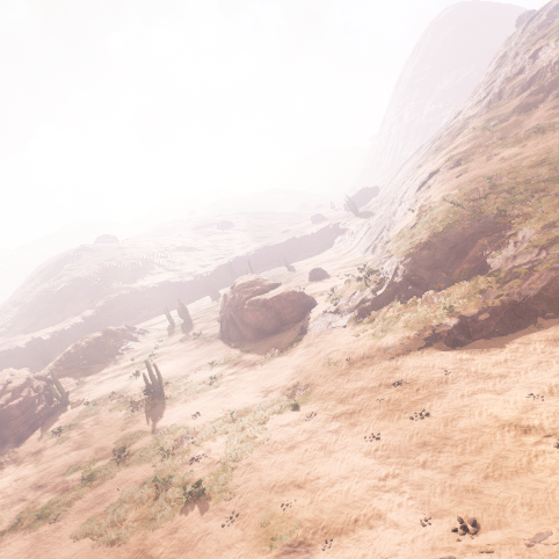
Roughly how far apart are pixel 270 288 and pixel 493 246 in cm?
1915

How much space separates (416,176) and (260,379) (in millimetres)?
35537

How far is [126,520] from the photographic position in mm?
16051

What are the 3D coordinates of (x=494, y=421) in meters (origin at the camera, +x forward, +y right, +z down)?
(13.55, 7.89, 5.18)

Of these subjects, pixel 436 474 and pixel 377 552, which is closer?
pixel 377 552

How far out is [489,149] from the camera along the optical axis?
1315 inches

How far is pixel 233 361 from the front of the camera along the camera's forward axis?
30070 millimetres

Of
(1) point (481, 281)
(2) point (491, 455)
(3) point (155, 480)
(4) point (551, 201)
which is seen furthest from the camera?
(4) point (551, 201)

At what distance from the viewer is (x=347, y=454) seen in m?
14.8

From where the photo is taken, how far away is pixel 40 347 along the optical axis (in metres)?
61.6

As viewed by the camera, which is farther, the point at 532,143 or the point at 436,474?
the point at 532,143

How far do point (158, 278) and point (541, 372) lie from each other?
74363 mm

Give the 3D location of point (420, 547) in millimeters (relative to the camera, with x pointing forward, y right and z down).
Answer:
(9953, 3744, 7082)

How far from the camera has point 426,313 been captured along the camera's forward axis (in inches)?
849

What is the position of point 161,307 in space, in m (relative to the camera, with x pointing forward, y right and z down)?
(72.66, -22.65, 5.38)

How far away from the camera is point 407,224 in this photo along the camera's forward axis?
30.0m

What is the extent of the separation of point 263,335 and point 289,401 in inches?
509

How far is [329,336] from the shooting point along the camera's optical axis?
25510 mm

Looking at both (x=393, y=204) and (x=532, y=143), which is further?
(x=393, y=204)

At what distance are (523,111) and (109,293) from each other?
74714mm

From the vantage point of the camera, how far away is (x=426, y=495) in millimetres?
11678

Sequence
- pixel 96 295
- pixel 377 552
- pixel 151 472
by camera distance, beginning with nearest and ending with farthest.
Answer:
pixel 377 552 < pixel 151 472 < pixel 96 295

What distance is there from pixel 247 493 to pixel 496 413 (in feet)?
32.9
